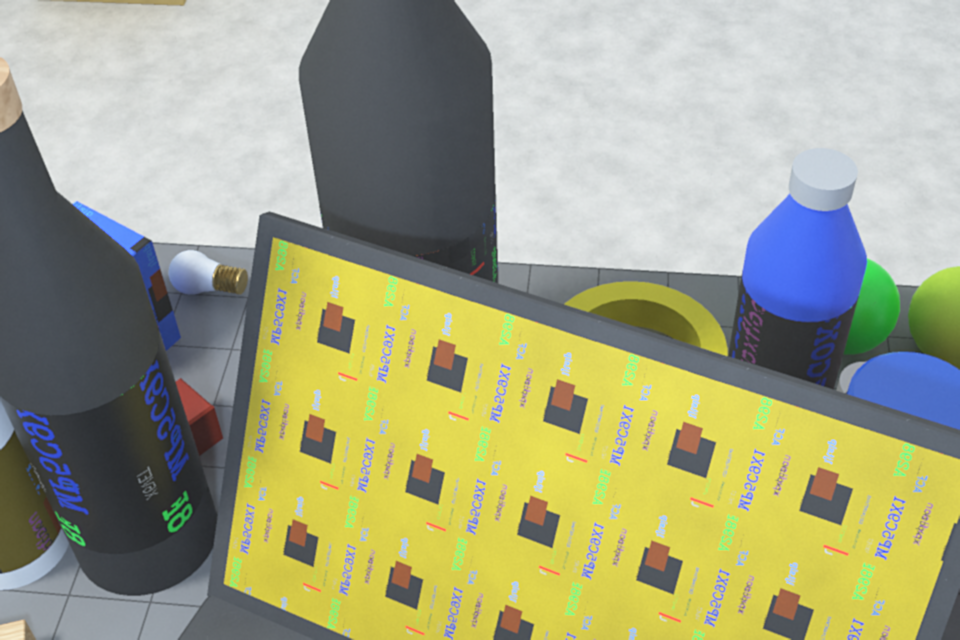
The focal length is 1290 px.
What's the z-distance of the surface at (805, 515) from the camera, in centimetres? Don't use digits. fifty-two centimetres
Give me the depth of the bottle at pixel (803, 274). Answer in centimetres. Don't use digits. sixty-two centimetres
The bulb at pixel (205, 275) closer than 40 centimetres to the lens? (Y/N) N
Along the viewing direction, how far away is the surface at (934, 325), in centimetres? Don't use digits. seventy-three centimetres
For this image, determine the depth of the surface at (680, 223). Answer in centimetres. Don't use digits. two hundred thirteen centimetres
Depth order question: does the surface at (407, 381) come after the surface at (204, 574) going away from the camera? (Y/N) N
